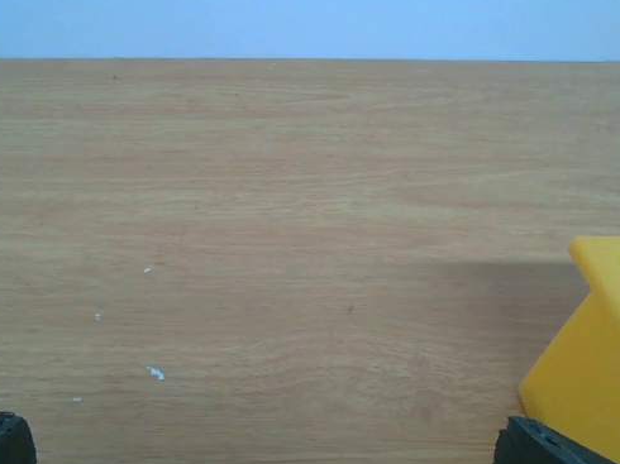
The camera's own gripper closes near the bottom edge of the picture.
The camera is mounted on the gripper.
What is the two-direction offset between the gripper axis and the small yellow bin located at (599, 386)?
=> Right: 100 millimetres; down: 23 millimetres
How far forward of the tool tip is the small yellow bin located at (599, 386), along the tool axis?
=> 48 millimetres
